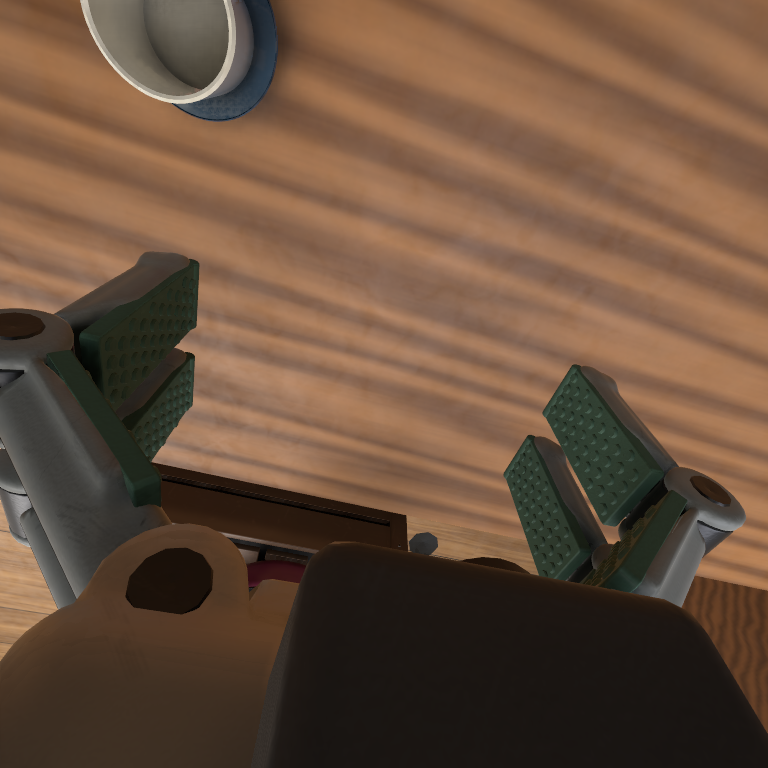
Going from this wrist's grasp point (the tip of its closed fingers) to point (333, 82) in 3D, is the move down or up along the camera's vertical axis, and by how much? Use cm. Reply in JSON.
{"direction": "up", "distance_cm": 24.0}

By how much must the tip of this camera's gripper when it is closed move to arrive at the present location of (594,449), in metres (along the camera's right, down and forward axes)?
(0.059, 0.018, -0.023)

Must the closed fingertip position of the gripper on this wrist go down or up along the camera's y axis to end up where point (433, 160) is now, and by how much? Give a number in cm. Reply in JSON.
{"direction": "up", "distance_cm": 19.3}

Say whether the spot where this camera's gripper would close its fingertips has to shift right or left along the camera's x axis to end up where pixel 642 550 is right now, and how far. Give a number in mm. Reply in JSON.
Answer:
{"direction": "right", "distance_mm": 47}

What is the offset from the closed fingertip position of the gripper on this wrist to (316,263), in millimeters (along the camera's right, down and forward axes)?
(-64, -118, 279)

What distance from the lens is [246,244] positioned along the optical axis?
1.331 ft

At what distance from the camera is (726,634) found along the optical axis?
121.0 cm

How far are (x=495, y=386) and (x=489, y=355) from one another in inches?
1.70

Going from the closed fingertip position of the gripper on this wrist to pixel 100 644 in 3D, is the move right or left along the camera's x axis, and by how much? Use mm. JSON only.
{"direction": "left", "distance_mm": 23}

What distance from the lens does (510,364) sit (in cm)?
47.5

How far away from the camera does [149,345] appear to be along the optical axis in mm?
97

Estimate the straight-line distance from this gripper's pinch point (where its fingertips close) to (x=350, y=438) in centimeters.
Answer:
40.9

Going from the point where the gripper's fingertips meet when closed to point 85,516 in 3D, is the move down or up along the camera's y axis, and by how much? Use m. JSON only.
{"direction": "down", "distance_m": 0.017}

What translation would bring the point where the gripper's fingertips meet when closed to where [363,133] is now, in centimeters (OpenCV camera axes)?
(-1.5, -21.0, 21.9)

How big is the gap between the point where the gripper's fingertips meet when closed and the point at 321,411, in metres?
0.387

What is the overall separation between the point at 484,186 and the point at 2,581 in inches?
115.81

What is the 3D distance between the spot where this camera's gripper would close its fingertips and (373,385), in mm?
357

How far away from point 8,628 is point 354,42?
3.393 meters

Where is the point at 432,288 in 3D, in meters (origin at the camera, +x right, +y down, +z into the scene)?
(0.049, -0.097, 0.428)

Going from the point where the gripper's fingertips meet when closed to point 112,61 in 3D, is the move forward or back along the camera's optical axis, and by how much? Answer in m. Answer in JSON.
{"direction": "forward", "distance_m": 0.116}
